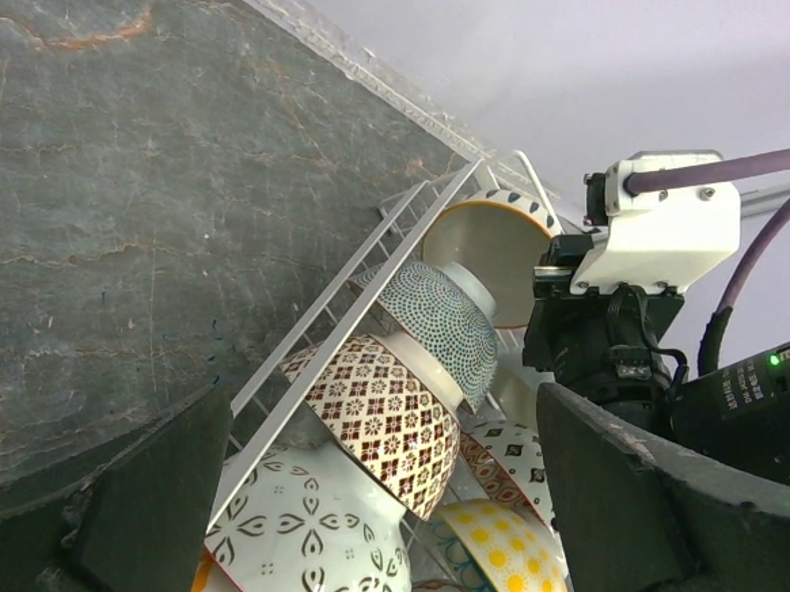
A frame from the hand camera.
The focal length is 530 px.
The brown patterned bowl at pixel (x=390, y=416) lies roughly 9.8 centimetres from the fingertips.
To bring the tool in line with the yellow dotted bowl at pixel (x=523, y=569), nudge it right.
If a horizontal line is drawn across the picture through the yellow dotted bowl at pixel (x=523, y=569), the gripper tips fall above it.
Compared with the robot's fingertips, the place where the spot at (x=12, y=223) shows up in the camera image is higher.
